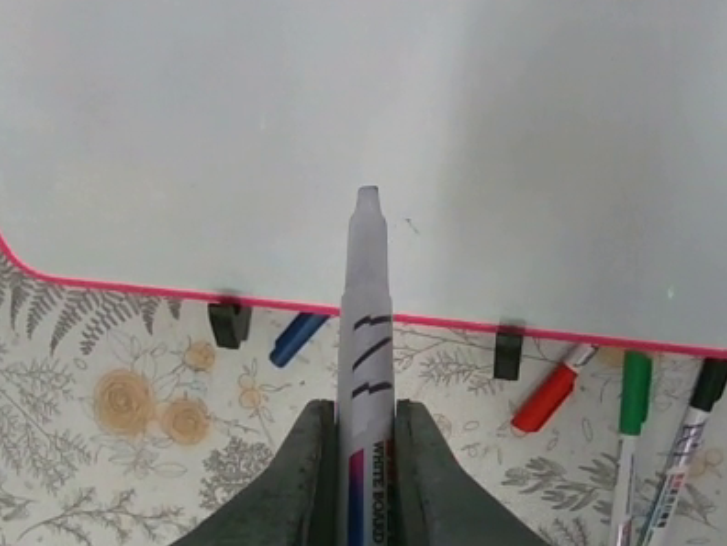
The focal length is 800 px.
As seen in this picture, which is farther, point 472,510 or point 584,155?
point 584,155

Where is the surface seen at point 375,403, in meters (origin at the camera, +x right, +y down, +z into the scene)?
(0.002, 0.022, 0.132)

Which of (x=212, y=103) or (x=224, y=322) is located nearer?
(x=212, y=103)

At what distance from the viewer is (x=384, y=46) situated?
0.957 ft

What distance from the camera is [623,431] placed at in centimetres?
39.7

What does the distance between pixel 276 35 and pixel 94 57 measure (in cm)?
7.9

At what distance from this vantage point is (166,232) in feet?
1.289

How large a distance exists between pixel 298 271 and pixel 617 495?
19.8 centimetres

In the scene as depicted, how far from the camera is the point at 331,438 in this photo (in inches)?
4.64

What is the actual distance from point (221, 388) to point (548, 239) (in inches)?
8.33

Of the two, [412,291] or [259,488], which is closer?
[259,488]

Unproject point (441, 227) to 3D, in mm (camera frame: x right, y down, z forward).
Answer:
(35, -20, 353)

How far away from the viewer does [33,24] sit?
0.316 meters

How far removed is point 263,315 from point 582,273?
0.597 feet

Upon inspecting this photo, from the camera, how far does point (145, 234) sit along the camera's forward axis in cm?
39.6

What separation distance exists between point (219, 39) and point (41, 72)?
8.4 cm

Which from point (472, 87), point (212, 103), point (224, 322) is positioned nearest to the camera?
point (472, 87)

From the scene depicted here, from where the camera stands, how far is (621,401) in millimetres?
401

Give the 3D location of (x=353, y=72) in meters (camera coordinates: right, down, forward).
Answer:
(-0.004, -0.075, 0.302)

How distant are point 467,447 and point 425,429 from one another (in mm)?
313

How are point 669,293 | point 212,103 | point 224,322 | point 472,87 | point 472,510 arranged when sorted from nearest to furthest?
1. point 472,510
2. point 472,87
3. point 212,103
4. point 669,293
5. point 224,322

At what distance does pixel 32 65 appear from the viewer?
330 millimetres

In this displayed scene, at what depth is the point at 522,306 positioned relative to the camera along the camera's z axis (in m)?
0.383
